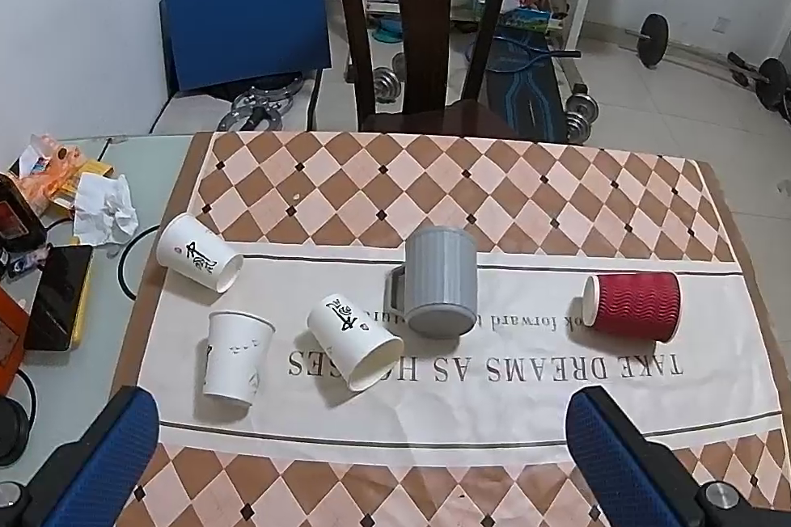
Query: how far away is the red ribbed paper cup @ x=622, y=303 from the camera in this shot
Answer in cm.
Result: Approximately 45.4 centimetres.
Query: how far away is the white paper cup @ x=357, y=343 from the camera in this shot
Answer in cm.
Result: Approximately 43.2 centimetres.
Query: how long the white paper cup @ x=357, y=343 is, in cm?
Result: I'd put the white paper cup @ x=357, y=343 at 9.3 centimetres.
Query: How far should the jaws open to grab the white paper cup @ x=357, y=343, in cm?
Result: I'd say 5.1 centimetres.
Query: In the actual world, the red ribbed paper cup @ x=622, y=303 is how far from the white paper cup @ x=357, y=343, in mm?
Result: 272 millimetres or so.
